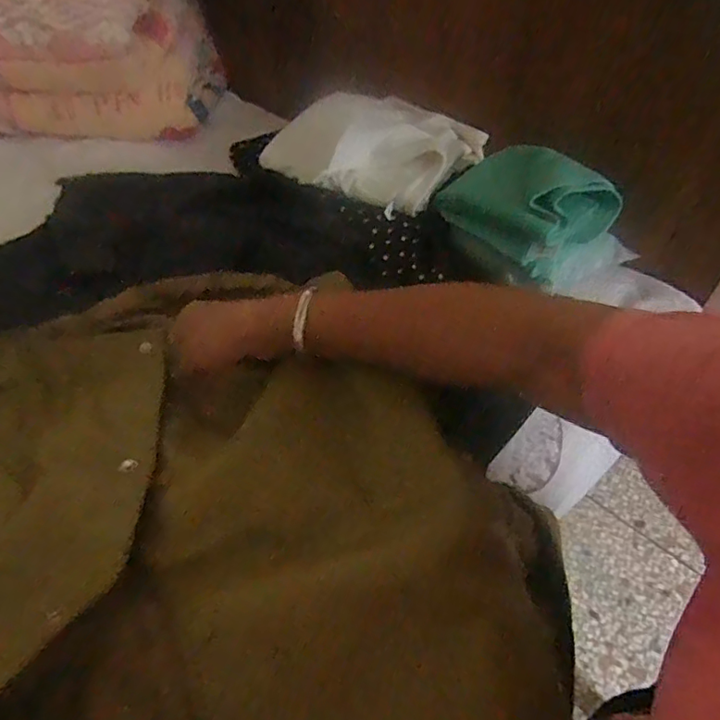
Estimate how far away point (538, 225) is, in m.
0.498
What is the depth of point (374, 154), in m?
0.622
